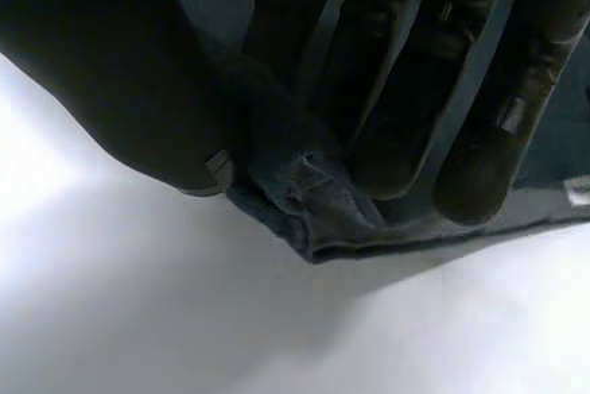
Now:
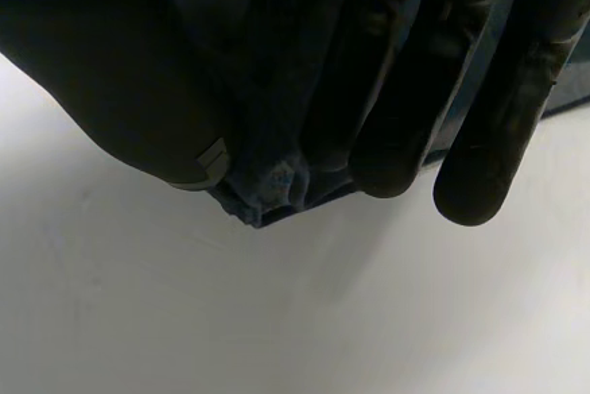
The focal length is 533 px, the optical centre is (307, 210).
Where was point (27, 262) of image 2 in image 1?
out of view
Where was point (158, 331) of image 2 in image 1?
out of view
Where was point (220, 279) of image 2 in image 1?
out of view
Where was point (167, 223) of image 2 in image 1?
out of view
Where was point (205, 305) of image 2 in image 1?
out of view
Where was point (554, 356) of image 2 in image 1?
out of view
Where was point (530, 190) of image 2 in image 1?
out of view
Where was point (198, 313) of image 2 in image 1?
out of view
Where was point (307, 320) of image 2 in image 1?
out of view
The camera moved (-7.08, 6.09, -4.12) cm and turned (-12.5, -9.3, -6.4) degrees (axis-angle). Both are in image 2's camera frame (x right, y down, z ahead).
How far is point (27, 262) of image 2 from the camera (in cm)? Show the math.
Same point in image 1: out of view, so can't triangulate
Depth by eye ~ 15.0 cm
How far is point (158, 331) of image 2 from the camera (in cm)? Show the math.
Same point in image 1: out of view, so can't triangulate
Depth by eye ~ 15.7 cm
